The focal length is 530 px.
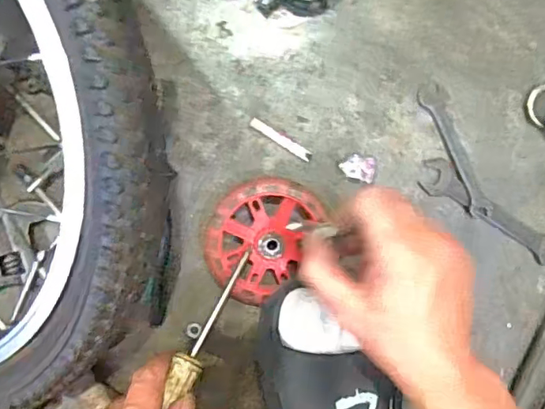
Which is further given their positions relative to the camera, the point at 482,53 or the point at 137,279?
the point at 482,53

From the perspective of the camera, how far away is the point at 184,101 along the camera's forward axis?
435 mm

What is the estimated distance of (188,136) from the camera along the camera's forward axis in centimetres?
43.7

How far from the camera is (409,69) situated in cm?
44.0

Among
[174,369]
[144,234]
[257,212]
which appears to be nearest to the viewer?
[144,234]

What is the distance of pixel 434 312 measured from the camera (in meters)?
0.313

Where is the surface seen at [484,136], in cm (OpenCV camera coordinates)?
(17.9, -5.6, 45.1)

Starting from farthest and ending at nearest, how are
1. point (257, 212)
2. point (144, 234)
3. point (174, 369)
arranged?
point (257, 212) → point (174, 369) → point (144, 234)

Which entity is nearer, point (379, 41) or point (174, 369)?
point (174, 369)

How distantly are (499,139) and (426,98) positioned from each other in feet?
0.240

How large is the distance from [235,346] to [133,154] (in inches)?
9.50

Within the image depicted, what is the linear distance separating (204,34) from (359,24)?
124mm

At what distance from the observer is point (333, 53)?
436 millimetres

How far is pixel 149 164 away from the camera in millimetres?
264

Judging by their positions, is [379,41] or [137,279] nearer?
[137,279]

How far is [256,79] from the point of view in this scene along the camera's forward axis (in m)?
0.436

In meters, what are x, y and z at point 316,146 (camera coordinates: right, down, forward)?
(0.036, -0.047, 0.442)

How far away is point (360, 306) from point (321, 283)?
0.098ft

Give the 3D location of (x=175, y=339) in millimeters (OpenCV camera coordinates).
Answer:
(-82, 114, 443)

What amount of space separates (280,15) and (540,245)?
0.296 meters

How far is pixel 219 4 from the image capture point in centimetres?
43.0

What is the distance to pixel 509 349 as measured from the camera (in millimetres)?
466

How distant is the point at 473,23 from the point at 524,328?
0.266 metres
